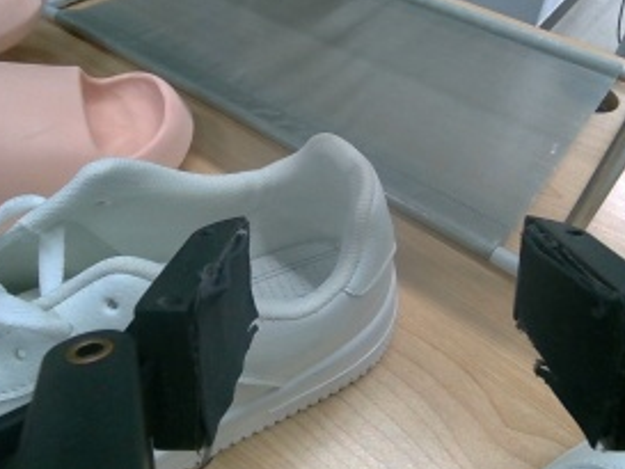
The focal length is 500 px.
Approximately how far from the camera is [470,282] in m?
0.271

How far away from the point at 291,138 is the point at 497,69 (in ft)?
0.638

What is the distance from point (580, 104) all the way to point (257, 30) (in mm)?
278

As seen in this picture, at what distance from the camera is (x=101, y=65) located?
0.407m

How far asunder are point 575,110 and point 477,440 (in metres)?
0.273

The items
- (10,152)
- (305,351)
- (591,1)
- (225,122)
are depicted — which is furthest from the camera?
(591,1)

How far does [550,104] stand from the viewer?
37.4cm

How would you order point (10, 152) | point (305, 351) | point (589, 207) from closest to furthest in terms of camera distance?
point (305, 351) < point (589, 207) < point (10, 152)

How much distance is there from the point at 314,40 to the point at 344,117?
11.3 cm

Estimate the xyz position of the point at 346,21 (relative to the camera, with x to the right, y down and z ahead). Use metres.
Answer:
(0.032, -0.197, 0.455)

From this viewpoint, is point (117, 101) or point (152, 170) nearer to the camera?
point (152, 170)

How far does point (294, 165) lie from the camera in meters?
0.211

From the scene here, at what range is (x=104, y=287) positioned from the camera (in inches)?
5.88

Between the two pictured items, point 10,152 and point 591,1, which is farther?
point 591,1

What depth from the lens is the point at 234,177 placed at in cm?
21.1

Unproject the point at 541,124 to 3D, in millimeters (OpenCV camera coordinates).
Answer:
(170, -82, 358)

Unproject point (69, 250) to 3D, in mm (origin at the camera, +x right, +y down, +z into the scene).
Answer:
(-88, 6, 187)

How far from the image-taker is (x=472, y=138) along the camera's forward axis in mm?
347

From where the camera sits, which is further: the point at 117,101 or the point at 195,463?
the point at 117,101

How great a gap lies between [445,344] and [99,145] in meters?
0.240

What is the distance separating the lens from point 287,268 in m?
0.253

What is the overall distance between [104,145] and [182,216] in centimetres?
14.8

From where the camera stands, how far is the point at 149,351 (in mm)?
72
